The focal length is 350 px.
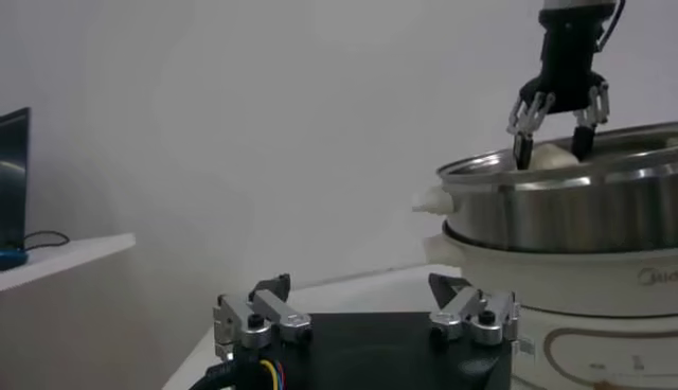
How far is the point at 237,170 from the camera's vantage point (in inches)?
28.28

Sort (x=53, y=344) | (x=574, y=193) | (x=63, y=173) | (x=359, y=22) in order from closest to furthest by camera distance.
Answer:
(x=574, y=193) → (x=359, y=22) → (x=63, y=173) → (x=53, y=344)

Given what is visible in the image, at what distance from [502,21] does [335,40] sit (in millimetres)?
320

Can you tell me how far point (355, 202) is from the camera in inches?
28.49

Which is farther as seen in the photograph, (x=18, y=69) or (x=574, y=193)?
(x=18, y=69)

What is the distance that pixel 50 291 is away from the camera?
0.772m

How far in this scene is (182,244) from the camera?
2.452 feet

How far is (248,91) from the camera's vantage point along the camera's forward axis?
693mm

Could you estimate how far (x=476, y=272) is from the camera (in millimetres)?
342

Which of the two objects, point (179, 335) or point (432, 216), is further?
point (179, 335)

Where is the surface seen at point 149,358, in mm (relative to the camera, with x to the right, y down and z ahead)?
(-435, 362, 796)

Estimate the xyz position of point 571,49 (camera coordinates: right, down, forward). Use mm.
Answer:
(250, -163, 373)

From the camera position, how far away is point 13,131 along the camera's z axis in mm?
597

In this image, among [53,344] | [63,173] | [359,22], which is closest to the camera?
[359,22]

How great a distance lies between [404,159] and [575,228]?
0.455 m

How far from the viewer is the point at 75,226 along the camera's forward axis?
0.745 m

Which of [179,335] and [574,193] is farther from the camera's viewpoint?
[179,335]

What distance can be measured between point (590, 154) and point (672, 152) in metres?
0.246

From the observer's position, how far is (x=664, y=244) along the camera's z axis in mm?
247

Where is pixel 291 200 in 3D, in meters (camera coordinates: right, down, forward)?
(-0.098, 0.000, 0.727)

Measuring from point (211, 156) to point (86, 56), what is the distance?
0.313 metres

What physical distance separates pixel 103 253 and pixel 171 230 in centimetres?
29.2

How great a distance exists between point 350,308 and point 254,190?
0.308 metres
